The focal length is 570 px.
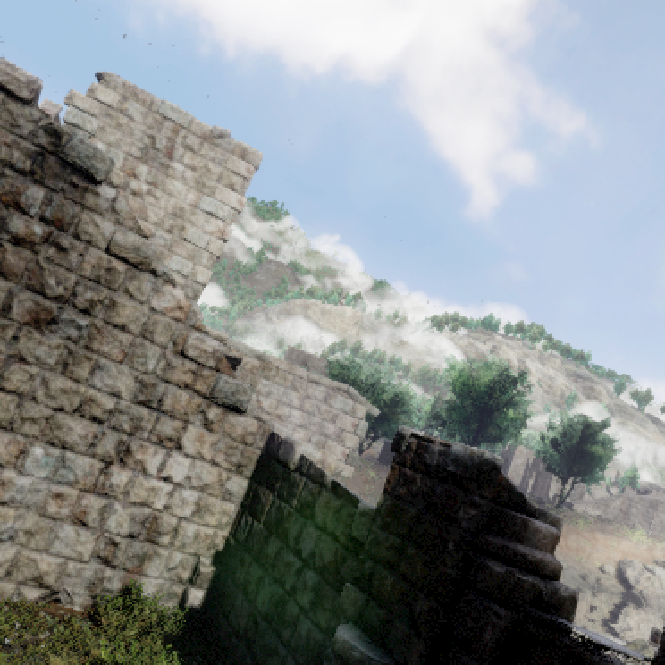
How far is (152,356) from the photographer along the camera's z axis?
8.87 m

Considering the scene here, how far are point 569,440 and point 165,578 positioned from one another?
52.7 m

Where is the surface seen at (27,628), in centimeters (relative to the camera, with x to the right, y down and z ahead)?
(-392, 378, 730)

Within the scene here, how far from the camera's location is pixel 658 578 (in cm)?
4451

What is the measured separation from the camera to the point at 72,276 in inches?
324

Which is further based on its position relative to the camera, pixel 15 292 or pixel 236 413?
pixel 236 413

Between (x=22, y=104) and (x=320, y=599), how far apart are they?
776cm

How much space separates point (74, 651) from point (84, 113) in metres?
11.0

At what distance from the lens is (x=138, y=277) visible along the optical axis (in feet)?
28.6

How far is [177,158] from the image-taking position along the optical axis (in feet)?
44.9

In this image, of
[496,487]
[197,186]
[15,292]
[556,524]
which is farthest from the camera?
[197,186]

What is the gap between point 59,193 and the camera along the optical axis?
811cm

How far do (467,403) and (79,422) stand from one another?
4553cm

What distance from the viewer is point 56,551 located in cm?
822

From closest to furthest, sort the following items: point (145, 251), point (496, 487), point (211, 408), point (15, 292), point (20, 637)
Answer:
1. point (496, 487)
2. point (20, 637)
3. point (15, 292)
4. point (145, 251)
5. point (211, 408)

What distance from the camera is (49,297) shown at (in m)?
8.07

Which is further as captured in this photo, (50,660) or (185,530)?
(185,530)

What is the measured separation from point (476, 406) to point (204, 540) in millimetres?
44510

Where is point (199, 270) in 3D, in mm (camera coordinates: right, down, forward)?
(-3262, -1505, 13748)

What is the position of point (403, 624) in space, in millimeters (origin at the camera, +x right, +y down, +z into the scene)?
(636, 2687, 5362)

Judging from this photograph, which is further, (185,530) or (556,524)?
(185,530)

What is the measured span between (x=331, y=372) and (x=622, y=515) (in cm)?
3363

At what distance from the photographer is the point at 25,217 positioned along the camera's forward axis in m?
7.90
